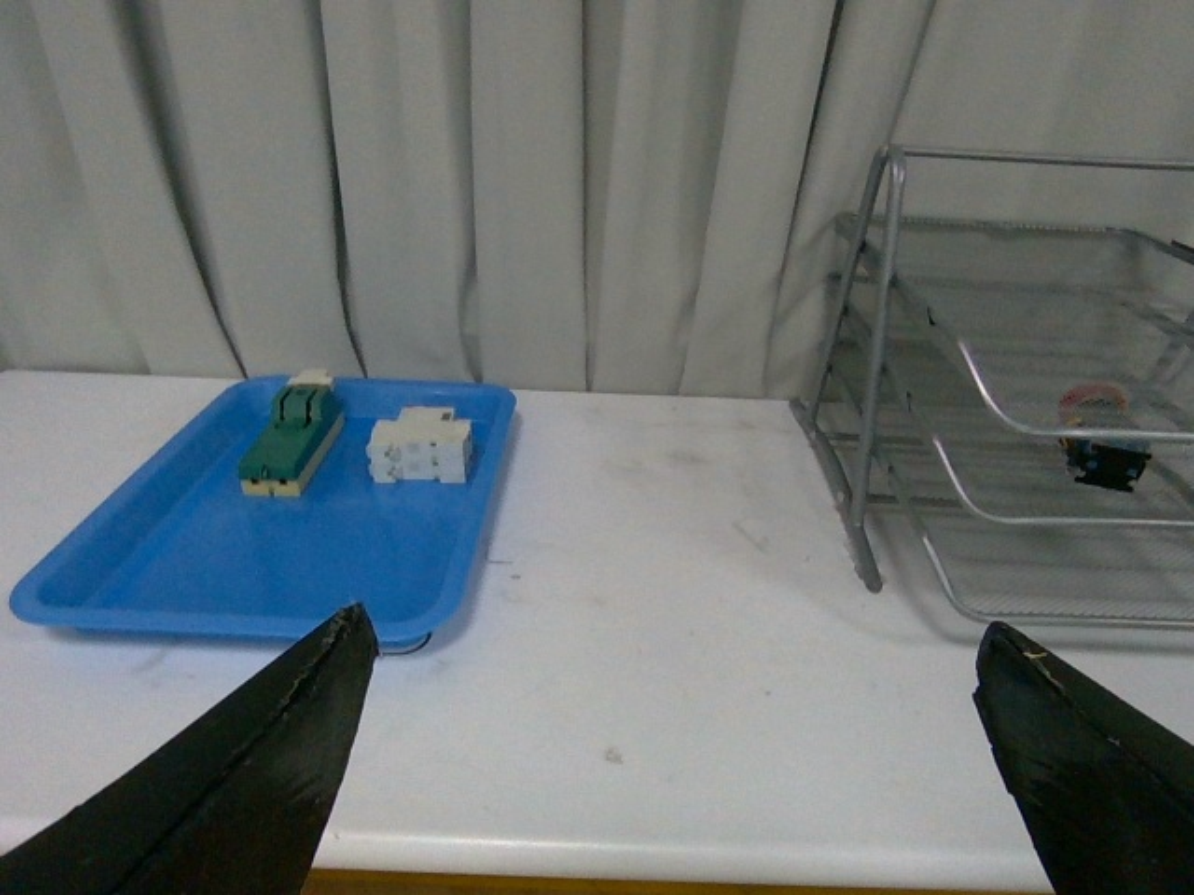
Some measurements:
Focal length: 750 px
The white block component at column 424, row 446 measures 8 centimetres across.
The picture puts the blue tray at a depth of 51 centimetres.
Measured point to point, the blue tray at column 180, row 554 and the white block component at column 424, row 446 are 18 centimetres apart.
